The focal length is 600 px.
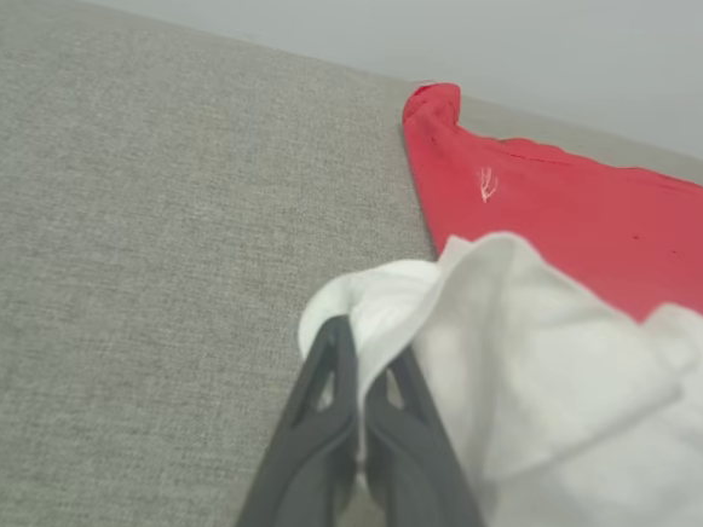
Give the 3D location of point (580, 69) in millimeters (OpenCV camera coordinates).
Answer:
(206, -176, 534)

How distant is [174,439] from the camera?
15.0cm

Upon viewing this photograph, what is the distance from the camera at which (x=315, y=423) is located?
77 mm

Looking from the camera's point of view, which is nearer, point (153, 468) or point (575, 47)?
point (153, 468)

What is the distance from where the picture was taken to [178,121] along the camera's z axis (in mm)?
262

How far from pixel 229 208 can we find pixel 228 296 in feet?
0.150

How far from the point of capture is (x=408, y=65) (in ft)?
1.752

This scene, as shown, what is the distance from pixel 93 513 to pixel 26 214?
10.7 cm

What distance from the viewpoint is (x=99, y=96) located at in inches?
10.33

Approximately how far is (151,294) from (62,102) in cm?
11.9

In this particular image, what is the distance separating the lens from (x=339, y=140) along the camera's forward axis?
28.0cm

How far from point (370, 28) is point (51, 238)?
394 mm

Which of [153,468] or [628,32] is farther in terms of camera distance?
[628,32]

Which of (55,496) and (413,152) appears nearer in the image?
(55,496)

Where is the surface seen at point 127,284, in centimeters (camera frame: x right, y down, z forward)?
(-6.8, 0.6, 18.3)

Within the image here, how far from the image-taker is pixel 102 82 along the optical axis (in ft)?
0.898

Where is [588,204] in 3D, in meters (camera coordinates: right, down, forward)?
(0.115, -0.029, 0.285)

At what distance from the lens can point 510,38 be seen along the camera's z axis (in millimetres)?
518

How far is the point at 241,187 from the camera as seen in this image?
234mm

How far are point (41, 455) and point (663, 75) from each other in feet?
1.891

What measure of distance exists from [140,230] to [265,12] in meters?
0.365

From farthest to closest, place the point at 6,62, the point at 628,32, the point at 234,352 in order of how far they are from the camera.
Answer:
1. the point at 628,32
2. the point at 6,62
3. the point at 234,352

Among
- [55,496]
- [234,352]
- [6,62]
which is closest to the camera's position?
[55,496]
